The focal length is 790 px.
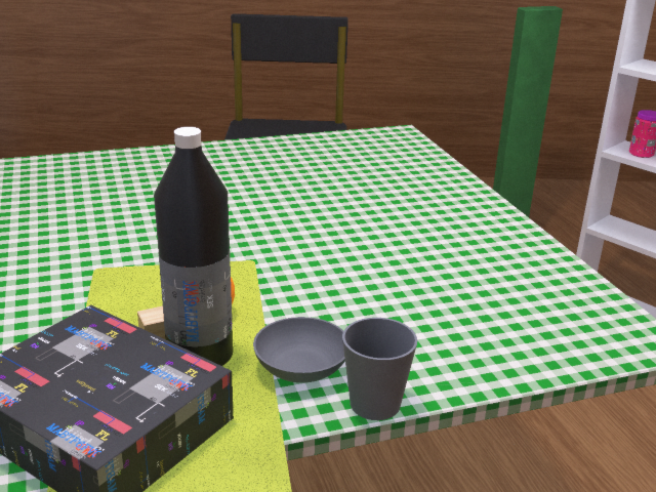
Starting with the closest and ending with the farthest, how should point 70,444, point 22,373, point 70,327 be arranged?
point 70,444
point 22,373
point 70,327

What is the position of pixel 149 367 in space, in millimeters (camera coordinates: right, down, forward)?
(-206, 140, 905)

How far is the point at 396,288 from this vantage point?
48.12 inches

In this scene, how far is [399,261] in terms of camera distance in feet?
4.262

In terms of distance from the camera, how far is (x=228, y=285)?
993mm

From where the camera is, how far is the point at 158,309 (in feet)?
3.537

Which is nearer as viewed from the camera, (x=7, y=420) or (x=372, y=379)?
(x=7, y=420)

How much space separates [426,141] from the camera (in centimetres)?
181.6

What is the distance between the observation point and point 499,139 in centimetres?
288.4

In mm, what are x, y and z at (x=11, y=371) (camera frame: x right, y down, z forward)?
(-358, 142, 891)

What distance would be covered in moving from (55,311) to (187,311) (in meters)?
0.274

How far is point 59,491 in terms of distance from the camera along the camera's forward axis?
32.35 inches

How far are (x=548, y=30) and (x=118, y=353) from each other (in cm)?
219.9

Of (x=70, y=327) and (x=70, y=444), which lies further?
(x=70, y=327)

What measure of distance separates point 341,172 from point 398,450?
82.9 cm

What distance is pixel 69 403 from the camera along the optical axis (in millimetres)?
845

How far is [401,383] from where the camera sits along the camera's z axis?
0.923 m

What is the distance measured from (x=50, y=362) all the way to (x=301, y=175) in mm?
805

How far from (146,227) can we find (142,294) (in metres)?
0.234

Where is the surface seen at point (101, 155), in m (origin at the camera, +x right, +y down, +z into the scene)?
(-0.484, -0.194, 1.684)

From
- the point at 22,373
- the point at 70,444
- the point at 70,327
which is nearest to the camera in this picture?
the point at 70,444

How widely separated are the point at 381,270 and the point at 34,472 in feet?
2.046

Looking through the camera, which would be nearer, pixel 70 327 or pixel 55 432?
pixel 55 432
